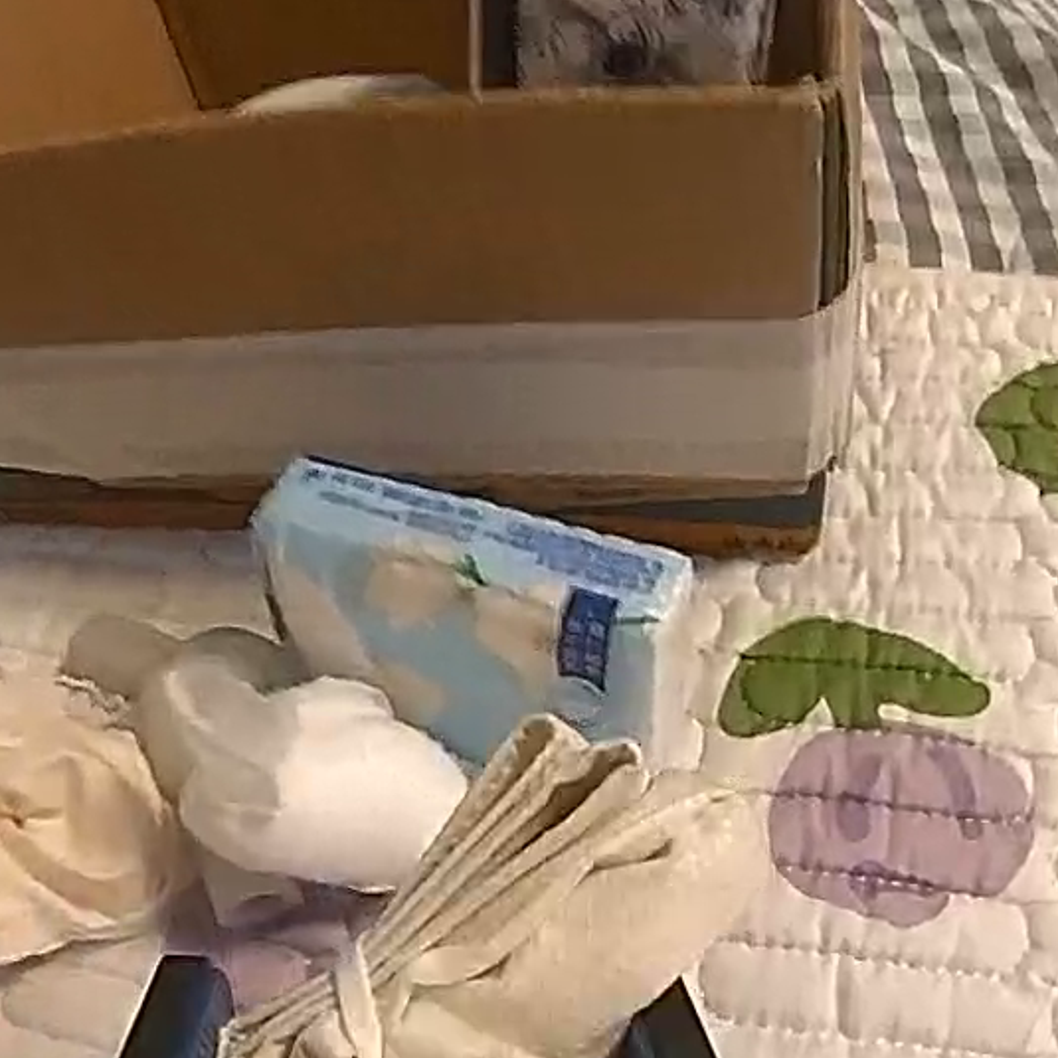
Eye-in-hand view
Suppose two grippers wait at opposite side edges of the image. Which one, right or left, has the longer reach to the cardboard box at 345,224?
Right
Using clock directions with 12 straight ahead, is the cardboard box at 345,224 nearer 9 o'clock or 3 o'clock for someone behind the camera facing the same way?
9 o'clock
